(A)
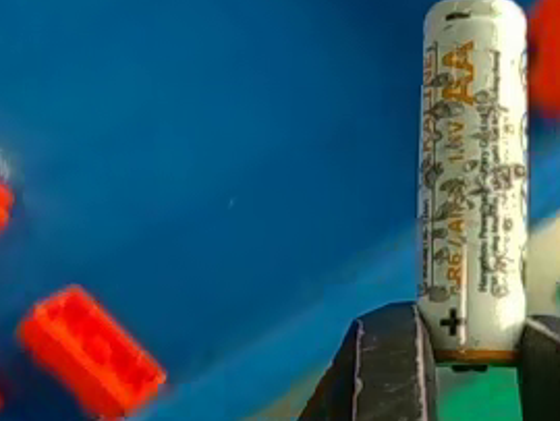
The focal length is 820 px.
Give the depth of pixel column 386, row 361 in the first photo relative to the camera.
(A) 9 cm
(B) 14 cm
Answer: A
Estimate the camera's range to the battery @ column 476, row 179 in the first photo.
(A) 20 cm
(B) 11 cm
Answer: B
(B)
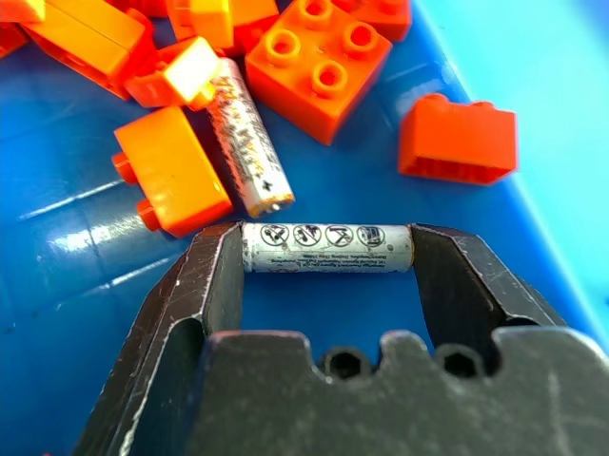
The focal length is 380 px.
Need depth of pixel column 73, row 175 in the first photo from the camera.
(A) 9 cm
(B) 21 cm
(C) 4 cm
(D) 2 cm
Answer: B
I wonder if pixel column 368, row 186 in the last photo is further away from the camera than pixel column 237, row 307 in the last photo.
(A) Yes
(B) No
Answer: A
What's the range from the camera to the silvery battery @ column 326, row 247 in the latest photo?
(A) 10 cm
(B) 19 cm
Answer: A
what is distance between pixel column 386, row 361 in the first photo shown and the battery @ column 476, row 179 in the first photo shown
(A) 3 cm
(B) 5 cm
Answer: A
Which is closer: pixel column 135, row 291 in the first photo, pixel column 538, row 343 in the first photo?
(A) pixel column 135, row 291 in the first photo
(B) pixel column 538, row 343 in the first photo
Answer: B
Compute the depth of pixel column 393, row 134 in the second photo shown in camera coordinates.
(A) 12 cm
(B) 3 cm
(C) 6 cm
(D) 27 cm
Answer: A
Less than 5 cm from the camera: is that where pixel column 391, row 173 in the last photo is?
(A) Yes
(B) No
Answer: B
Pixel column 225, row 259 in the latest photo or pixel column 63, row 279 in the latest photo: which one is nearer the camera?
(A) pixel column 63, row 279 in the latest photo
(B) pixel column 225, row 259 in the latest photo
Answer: B
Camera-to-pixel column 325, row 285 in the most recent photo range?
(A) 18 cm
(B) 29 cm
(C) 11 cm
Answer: C
